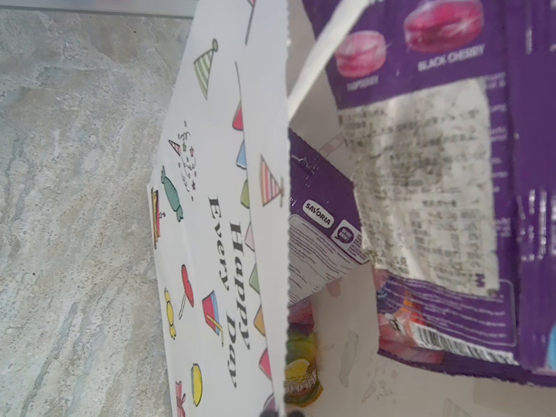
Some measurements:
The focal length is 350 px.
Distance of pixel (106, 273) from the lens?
309 millimetres
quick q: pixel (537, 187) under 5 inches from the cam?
Yes
